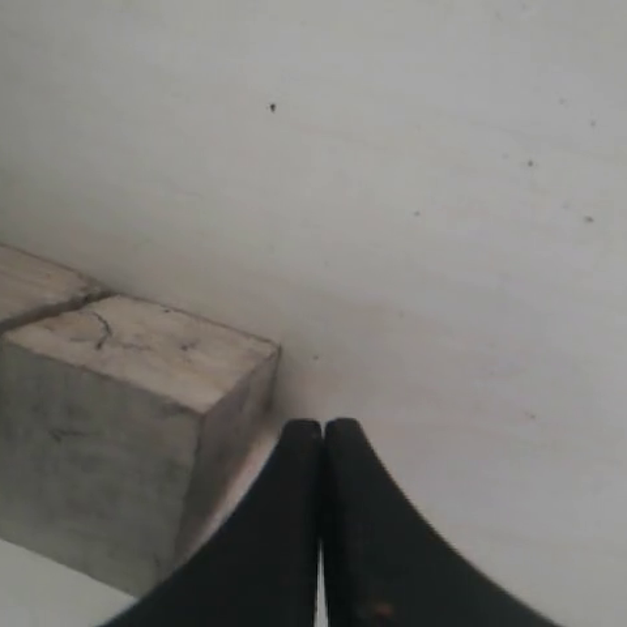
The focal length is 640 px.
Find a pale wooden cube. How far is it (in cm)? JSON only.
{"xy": [128, 404], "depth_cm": 10.7}
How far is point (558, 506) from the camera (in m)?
0.132
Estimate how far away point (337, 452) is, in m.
0.102
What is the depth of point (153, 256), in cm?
14.7
